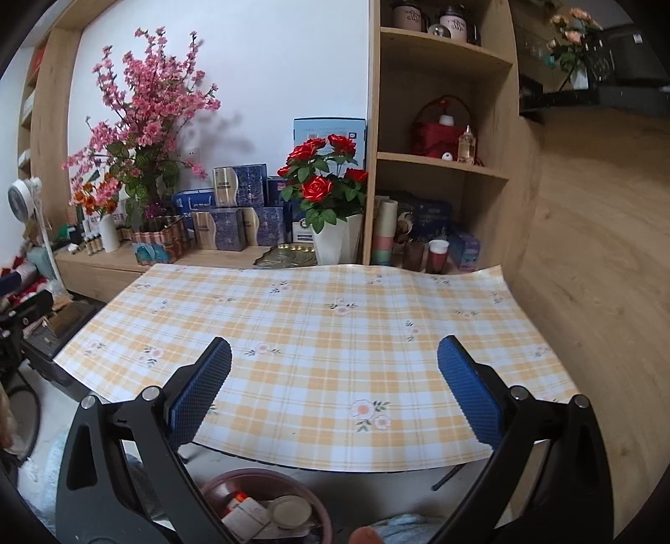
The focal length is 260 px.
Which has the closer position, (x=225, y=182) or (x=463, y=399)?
(x=463, y=399)

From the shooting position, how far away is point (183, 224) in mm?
936

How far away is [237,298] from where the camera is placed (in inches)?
24.77

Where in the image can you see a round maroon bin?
(312,498)

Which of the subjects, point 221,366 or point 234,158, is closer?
point 221,366

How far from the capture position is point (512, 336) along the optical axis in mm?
502

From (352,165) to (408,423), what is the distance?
80.9 cm

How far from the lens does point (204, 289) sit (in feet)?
2.162

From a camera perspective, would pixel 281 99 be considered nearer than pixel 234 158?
Yes

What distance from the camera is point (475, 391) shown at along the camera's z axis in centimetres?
7.5

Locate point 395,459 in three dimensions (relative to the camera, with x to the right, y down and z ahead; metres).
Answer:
(0.084, 0.267, 0.280)

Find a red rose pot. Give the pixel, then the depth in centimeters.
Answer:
(335, 218), 66.7 centimeters

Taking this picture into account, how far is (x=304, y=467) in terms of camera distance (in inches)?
10.61

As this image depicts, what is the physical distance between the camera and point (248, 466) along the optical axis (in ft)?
2.017

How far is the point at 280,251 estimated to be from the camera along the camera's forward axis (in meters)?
0.969

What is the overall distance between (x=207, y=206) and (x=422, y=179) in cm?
89.3

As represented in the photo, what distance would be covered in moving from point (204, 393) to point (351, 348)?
432mm

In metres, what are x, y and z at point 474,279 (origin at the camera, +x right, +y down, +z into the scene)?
(0.446, 0.036, 0.746)

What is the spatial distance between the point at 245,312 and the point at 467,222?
85.9 centimetres

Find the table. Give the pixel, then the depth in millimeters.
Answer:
(318,335), 524 millimeters
